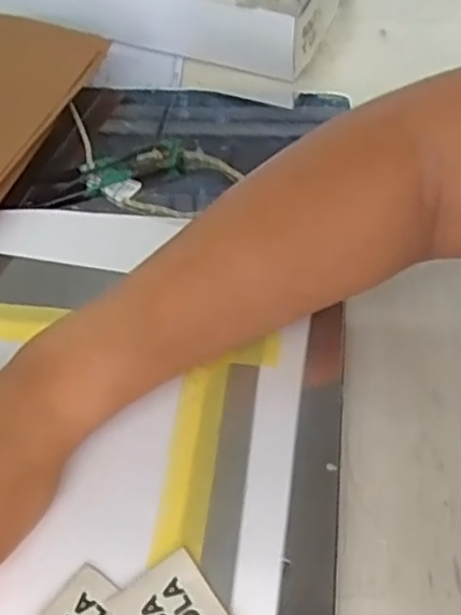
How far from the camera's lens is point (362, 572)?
1.031 feet

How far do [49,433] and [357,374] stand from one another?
0.171m

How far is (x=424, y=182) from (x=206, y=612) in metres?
0.214

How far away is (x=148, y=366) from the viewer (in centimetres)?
31.0

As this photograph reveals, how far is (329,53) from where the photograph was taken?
21.03 inches

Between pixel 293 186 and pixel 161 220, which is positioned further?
pixel 161 220

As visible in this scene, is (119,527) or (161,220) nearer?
(119,527)

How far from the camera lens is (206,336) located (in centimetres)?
31.8

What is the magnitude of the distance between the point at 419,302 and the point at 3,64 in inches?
14.67

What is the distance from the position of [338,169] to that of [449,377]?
0.139 metres

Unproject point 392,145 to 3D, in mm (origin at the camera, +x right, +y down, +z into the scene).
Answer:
(74, -74, 314)

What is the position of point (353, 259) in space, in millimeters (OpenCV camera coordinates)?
(59, -23, 327)

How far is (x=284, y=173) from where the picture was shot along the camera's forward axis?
0.318 metres

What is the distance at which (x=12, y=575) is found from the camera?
0.990 ft

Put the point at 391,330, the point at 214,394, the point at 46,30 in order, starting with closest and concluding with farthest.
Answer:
the point at 214,394
the point at 391,330
the point at 46,30

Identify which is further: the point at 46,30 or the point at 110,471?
the point at 46,30

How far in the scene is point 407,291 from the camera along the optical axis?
0.399 meters

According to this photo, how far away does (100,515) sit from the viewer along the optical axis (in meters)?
0.318

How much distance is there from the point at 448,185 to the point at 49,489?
8.91 inches

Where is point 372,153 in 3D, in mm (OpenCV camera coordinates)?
(65, -70, 314)

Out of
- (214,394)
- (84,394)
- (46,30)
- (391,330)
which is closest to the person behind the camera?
(84,394)

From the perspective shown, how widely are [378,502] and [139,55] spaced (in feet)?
1.297

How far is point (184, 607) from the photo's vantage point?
0.937 ft
